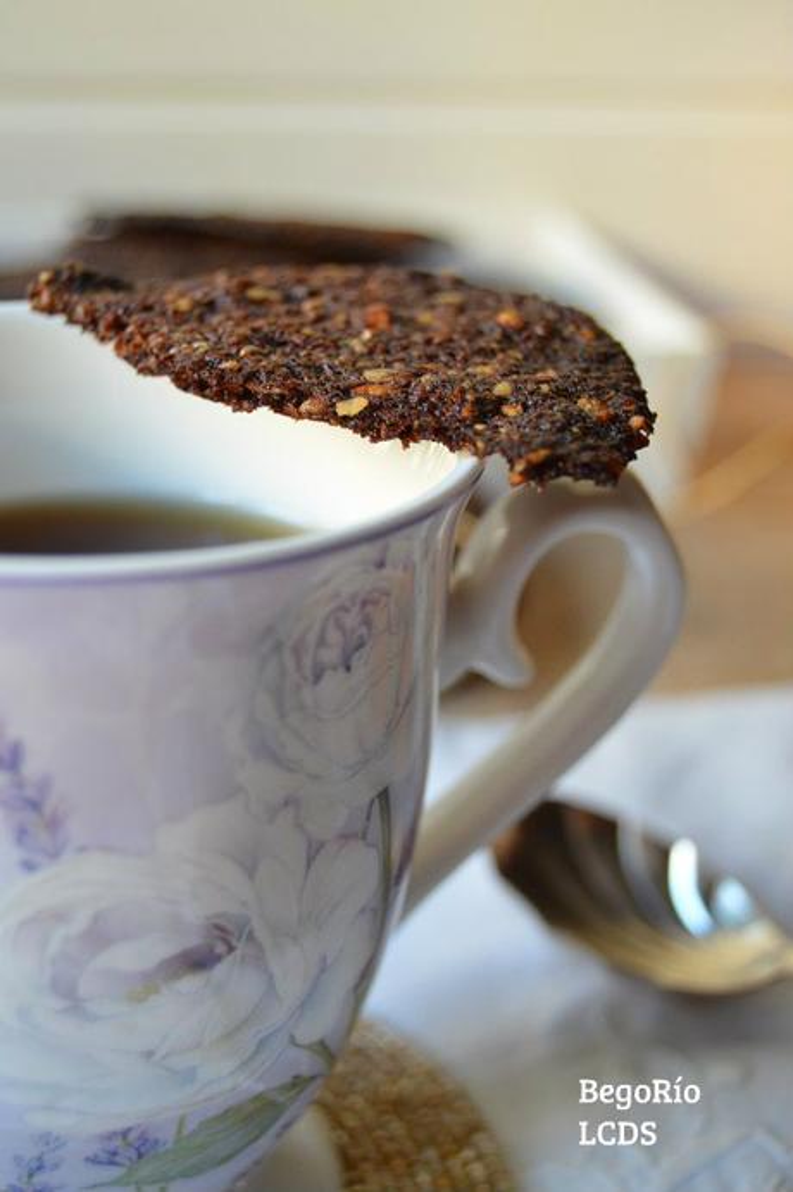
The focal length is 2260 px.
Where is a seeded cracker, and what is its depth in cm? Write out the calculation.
Location: (381, 359)
Opposite edges: (30, 292), (650, 416)
Apparent size = √((650 - 30)² + (416 - 292)²) = 632 px
True size ≈ 8.1 cm
Distance from the camera = focal length × true size / apparent size = 2260 × 8.1 / 632 = 29.0 cm
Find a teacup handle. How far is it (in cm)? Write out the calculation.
Location: (511, 665)
Opposite edges: (411, 906), (628, 475)
Apparent size = √((628 - 411)² + (906 - 475)²) = 483 px
True size ≈ 6.7 cm
Distance from the camera = focal length × true size / apparent size = 2260 × 6.7 / 483 = 31.3 cm
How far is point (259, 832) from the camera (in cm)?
26.2
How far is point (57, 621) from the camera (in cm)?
24.1
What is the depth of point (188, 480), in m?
0.318
